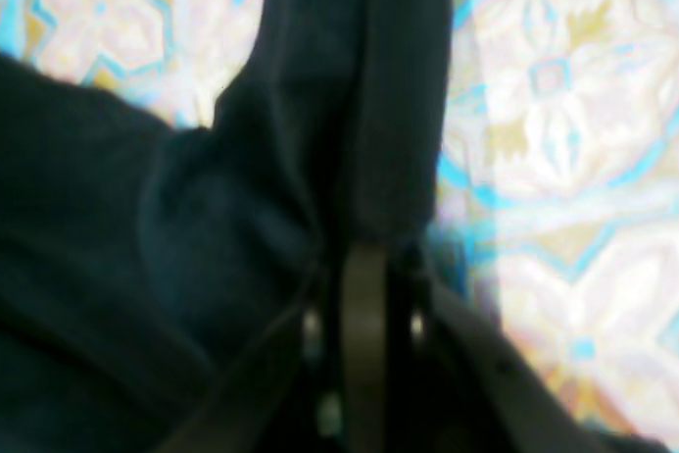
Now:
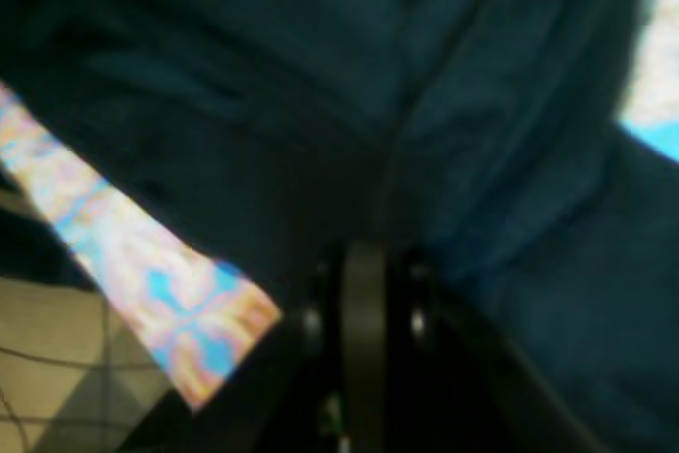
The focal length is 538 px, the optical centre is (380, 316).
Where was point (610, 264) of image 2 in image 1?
hidden
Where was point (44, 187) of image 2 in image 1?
out of view
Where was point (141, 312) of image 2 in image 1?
out of view
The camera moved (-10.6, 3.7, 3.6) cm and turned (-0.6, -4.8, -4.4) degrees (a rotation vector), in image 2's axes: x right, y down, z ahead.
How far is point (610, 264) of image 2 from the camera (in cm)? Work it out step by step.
In image 1: hidden, so can't triangulate
Estimated depth ≈ 15.9 cm
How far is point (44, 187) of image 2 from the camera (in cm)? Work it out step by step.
In image 1: out of view, so can't triangulate
Estimated depth ≈ 25.4 cm
